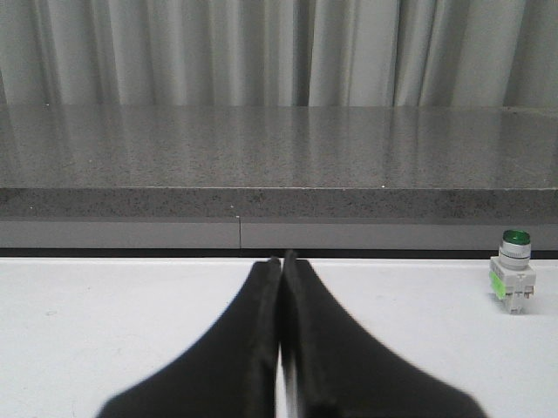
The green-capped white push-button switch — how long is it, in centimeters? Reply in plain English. My estimate is 8.5 cm.
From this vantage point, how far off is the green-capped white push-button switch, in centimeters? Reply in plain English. Somewhere near 42.2 cm.
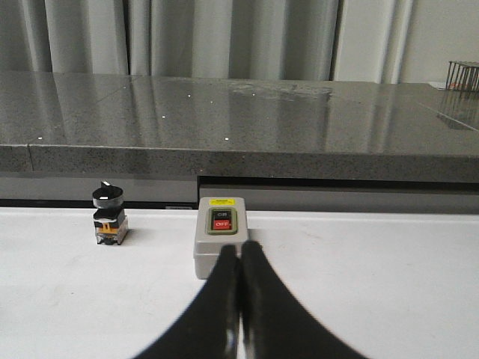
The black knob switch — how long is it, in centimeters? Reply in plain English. My estimate is 7.7 cm.
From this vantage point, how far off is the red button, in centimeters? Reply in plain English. Somewhere near 40.6 cm.
